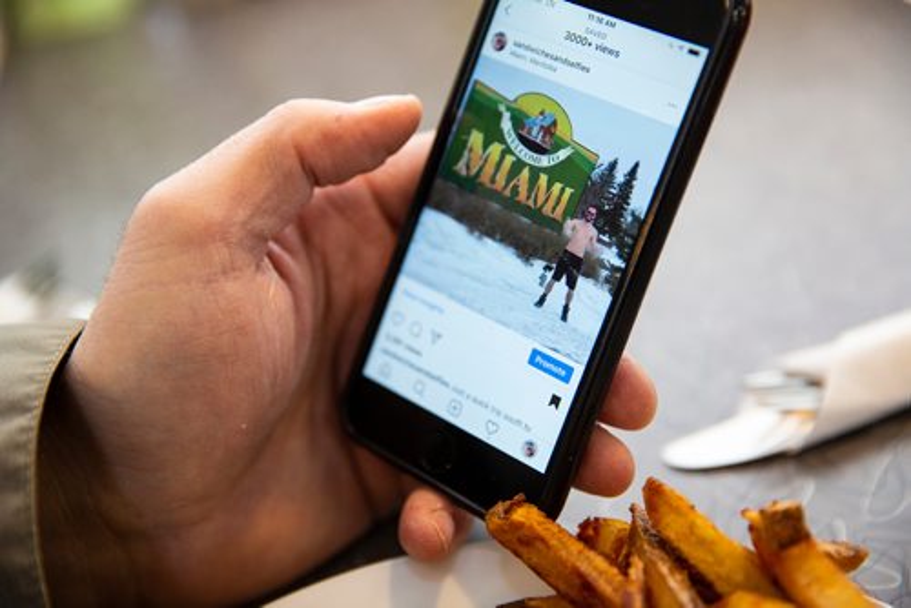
In this photo, of point (436, 517) and the french fry located at (704, 543), the one closer to the camera is the french fry located at (704, 543).
From the look of it, point (281, 164) is 0.472 m from the camera.
Point (403, 419) is at a depth of 0.491 m.
From the lens, point (257, 486) is about 0.503 m away.
The 3D distance between the french fry located at (704, 543) and point (403, 419) comes to 0.127 m.
